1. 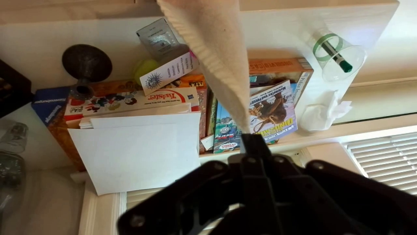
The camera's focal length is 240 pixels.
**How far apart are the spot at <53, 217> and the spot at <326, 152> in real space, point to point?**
approx. 0.83 metres

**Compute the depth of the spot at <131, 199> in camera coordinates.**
approx. 0.68 metres

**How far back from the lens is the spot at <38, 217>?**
approx. 0.64 metres

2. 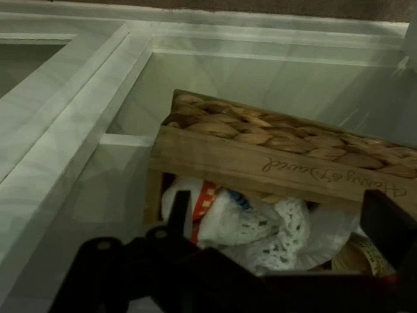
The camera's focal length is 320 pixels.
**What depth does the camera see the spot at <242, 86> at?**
approx. 0.65 metres

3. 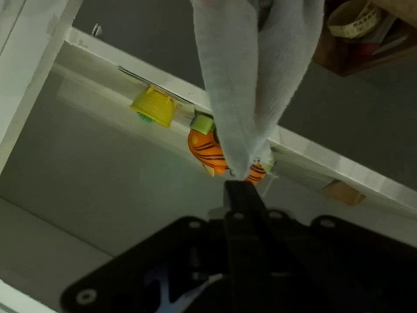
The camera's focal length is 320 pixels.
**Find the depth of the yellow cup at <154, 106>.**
approx. 0.39 metres

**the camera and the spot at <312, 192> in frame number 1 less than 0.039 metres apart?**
no

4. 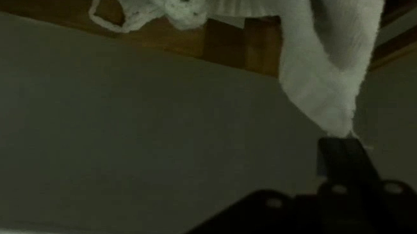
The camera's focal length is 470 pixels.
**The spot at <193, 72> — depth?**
approx. 0.66 metres

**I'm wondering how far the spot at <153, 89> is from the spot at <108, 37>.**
approx. 0.28 metres

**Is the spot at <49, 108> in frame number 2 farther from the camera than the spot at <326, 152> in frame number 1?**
no

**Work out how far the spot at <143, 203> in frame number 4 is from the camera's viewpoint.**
approx. 0.62 metres

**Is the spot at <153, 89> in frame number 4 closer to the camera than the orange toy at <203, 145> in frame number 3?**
no

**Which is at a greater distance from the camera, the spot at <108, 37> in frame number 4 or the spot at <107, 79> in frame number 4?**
the spot at <107, 79> in frame number 4

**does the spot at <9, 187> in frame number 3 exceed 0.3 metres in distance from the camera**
yes

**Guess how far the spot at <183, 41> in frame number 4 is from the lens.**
approx. 0.38 metres

